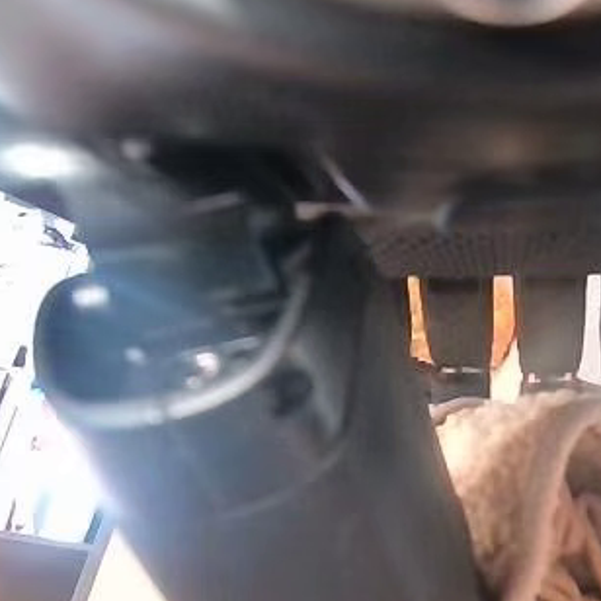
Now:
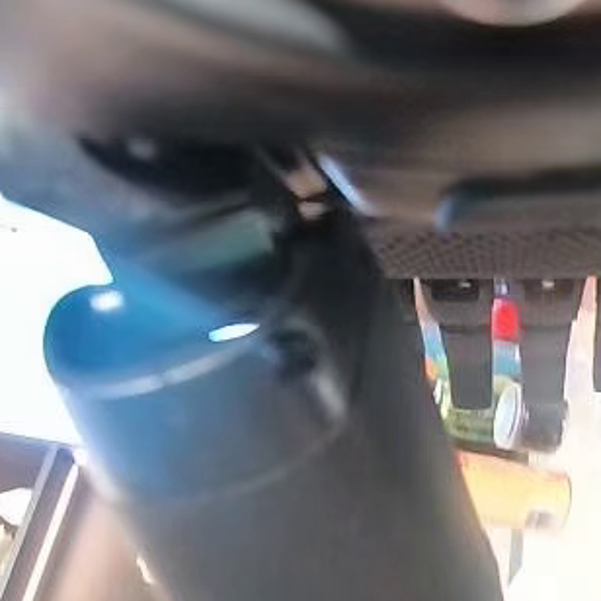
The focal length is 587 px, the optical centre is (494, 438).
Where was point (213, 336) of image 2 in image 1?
moved
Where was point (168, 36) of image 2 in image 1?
on the gripper
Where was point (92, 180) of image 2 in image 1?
on the gripper
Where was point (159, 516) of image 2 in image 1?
on the gripper
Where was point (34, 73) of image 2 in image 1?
on the gripper
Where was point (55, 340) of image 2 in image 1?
on the gripper
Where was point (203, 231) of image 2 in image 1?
on the gripper
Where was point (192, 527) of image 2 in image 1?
on the gripper
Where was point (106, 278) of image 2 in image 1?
on the gripper
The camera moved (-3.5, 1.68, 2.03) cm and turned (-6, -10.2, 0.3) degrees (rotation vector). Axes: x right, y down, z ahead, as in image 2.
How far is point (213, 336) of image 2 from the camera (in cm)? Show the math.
Same point in image 1: it moved, so can't triangulate
Estimated depth ~ 5.3 cm
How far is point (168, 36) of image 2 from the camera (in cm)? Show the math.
Same point in image 1: it moves with the camera, so can't triangulate
Estimated depth ~ 4.0 cm
